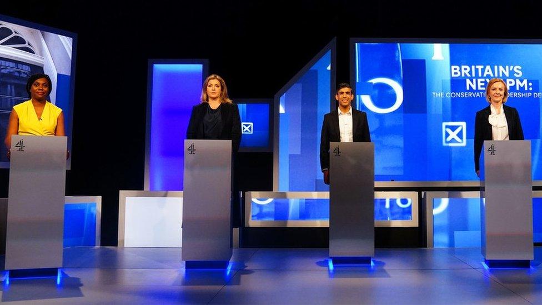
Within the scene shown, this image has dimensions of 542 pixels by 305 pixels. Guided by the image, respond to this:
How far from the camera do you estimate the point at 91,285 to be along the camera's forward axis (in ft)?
9.53

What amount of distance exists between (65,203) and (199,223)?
1.92 metres

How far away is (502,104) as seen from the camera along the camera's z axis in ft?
12.7

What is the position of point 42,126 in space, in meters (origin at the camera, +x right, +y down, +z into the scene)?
(-1.55, -0.18, 3.30)

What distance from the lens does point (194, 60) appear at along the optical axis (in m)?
5.39

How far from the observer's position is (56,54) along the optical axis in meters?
5.23

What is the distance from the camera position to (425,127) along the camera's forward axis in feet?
17.2

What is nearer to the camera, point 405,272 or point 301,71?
point 405,272

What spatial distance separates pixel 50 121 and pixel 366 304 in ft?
7.81

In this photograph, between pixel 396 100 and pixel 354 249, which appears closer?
pixel 354 249

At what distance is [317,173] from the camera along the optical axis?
5250 mm

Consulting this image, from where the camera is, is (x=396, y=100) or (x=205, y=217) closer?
(x=205, y=217)

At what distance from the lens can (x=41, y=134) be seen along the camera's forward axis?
3299 millimetres

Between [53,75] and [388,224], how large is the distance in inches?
151

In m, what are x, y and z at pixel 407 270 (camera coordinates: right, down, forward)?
(0.95, 0.82, 3.41)

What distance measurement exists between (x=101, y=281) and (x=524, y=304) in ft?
7.78

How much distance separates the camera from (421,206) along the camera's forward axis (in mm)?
5016

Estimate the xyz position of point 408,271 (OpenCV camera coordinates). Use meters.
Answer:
(0.95, 0.82, 3.34)

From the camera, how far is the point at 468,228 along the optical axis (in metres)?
4.78

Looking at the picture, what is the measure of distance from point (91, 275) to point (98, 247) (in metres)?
1.66

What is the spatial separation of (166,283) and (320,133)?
111 inches
